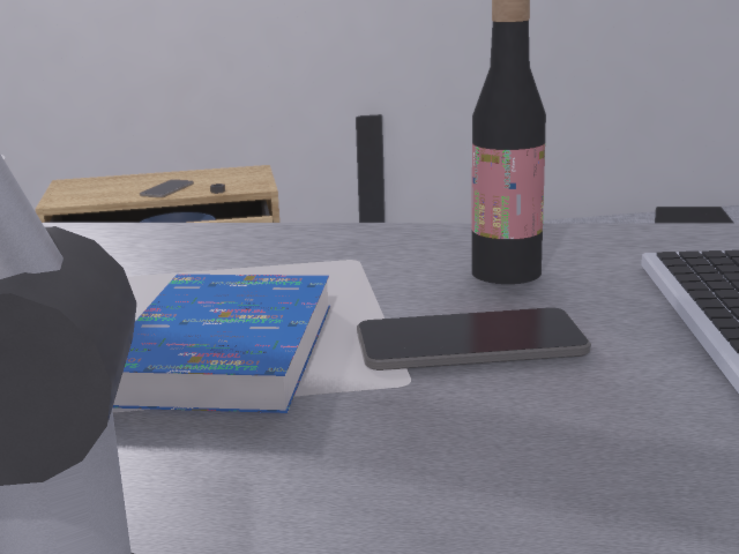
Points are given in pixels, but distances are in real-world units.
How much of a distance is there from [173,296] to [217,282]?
0.042m

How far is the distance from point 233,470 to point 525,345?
0.237m

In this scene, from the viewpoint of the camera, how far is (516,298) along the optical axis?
0.801 metres

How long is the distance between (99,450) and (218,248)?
0.607 m

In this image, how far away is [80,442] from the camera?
12.80 inches

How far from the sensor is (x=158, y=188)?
2398mm

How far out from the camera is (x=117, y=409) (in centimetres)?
63.3

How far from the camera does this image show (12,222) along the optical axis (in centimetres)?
32.4

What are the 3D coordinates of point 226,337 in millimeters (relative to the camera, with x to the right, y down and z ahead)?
(-98, 42, 671)

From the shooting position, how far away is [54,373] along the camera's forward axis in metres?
0.316

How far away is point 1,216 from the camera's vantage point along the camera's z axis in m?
0.320

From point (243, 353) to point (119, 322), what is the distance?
0.294m

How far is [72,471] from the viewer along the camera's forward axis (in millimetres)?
345

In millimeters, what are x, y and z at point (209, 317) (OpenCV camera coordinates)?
(-116, 30, 707)

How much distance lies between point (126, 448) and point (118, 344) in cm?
26.1

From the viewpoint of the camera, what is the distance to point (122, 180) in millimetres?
2527

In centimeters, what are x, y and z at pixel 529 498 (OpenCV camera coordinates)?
(8.5, 11.7, 52.3)
